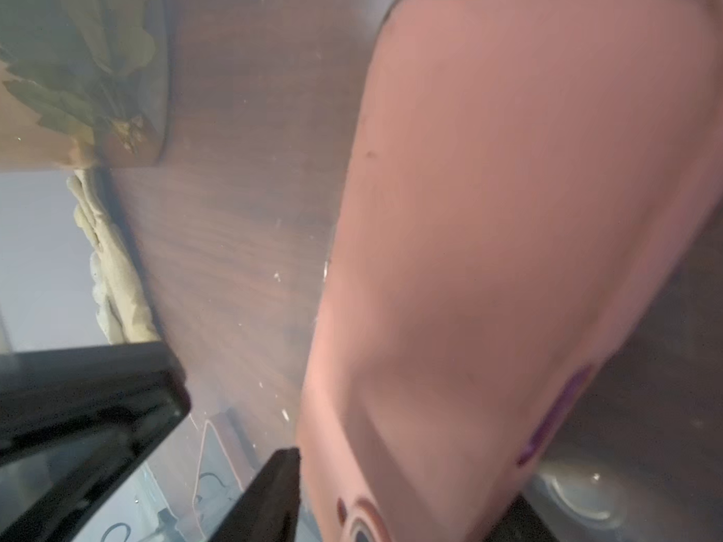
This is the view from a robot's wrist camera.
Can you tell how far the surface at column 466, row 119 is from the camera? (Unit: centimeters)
6.9 cm
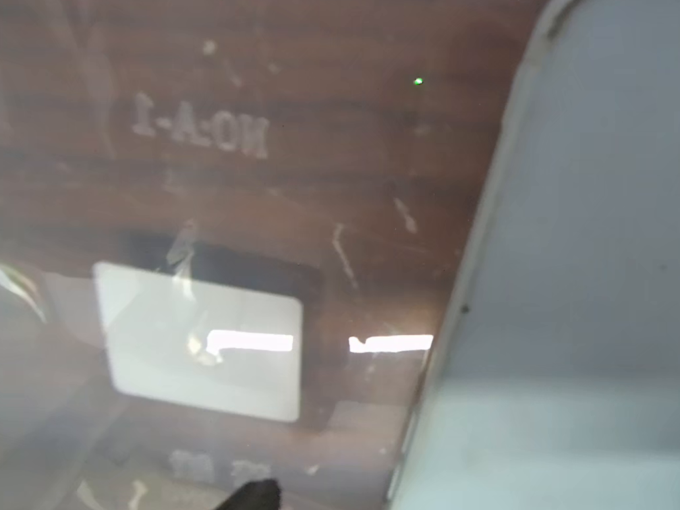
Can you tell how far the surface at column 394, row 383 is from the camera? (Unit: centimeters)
10.3 cm
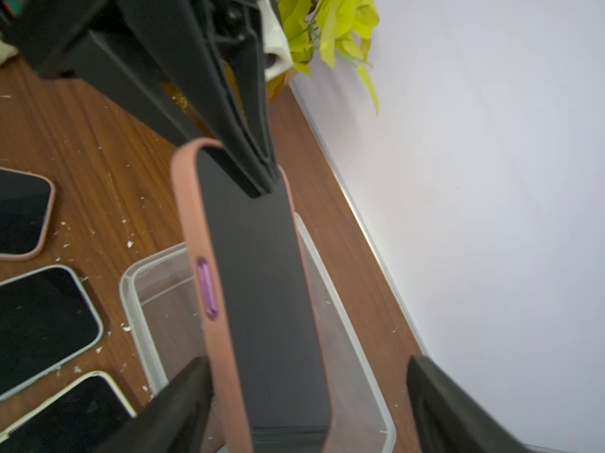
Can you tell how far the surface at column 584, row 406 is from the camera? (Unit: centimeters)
43.7 cm
